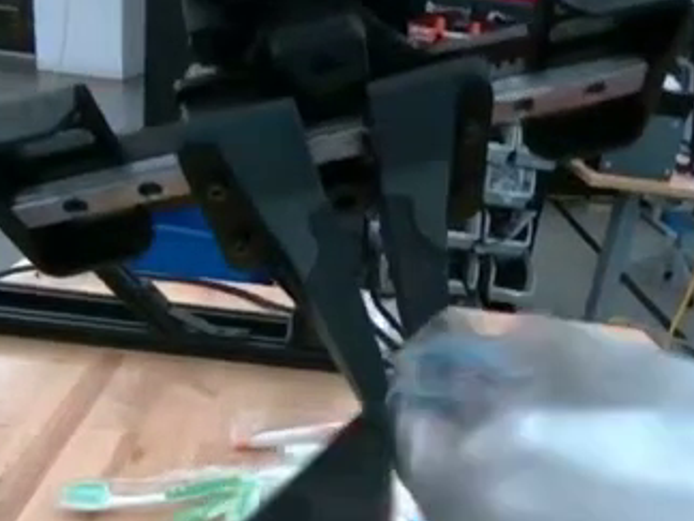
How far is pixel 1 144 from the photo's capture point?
0.16 meters

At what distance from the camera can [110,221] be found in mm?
200

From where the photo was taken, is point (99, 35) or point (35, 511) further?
point (99, 35)

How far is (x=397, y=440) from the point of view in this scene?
3.44 inches

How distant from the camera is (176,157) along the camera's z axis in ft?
0.53

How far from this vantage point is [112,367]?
1.996ft

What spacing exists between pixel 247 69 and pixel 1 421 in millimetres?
446

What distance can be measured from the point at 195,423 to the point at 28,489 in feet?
0.43

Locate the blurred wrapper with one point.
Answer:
[682, 479]

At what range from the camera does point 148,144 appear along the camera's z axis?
0.18 metres

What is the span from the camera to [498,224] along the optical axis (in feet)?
7.51

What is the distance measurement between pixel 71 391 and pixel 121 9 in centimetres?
504.7

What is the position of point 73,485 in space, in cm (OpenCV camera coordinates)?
(-18.3, 15.1, 45.6)

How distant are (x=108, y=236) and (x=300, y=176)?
7.4 centimetres

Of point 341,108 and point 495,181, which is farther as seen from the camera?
point 495,181

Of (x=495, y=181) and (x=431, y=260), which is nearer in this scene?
(x=431, y=260)

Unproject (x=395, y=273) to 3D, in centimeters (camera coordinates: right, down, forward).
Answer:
(1.1, 0.3, 15.3)

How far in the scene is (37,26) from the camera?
525.0 centimetres
